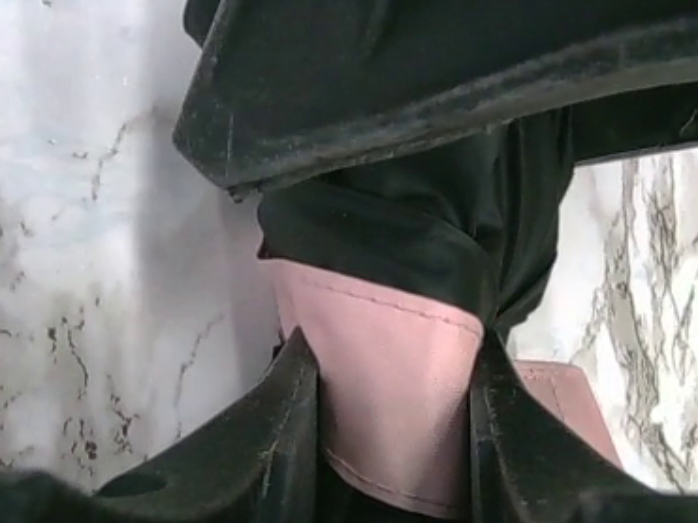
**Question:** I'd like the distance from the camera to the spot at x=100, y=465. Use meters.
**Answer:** 0.138 m.

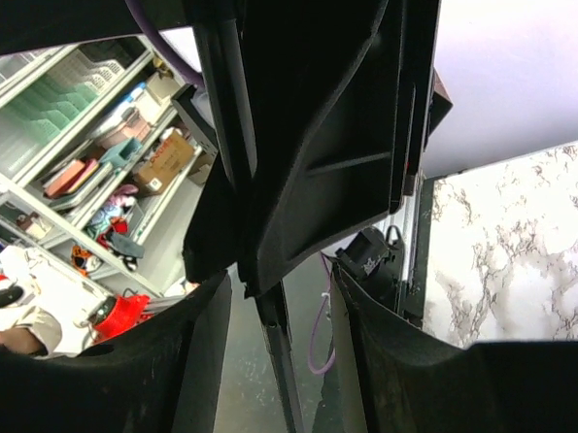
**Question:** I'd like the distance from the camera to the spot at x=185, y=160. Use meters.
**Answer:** 2.458 m.

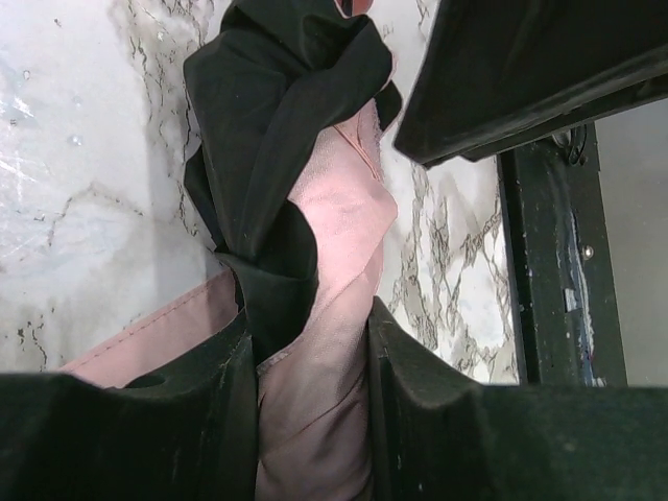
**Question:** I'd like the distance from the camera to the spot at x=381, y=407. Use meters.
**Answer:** 0.088 m.

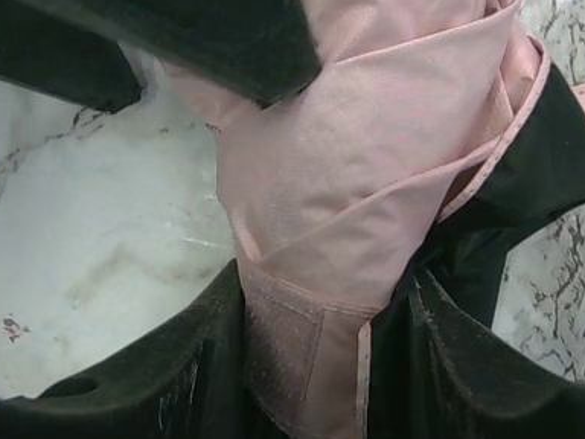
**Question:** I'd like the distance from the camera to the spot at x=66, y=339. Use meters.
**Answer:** 0.185 m.

